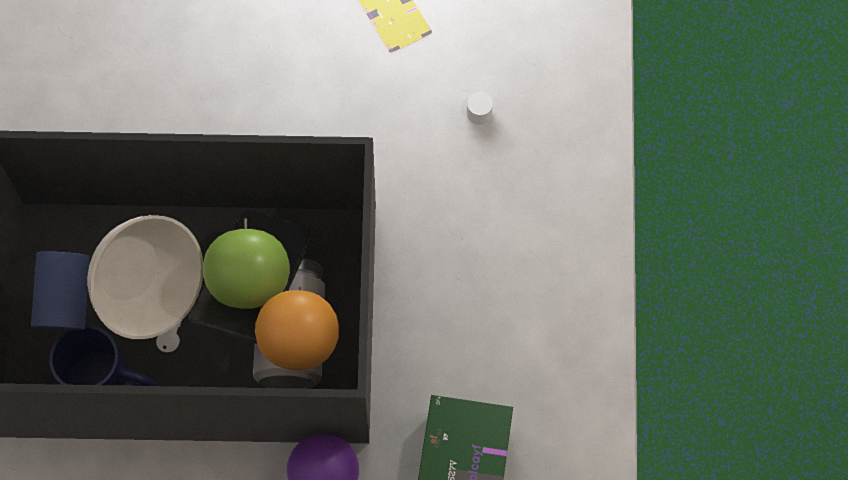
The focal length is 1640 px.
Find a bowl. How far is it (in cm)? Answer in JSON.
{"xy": [145, 276], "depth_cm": 158.1}
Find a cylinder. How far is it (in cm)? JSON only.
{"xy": [60, 290], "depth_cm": 155.2}
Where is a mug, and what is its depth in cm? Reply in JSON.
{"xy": [92, 360], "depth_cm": 166.8}
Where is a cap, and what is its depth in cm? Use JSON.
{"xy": [479, 108], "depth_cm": 175.7}
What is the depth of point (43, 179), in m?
1.67
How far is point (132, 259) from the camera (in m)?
1.57
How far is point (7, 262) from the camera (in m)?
1.67
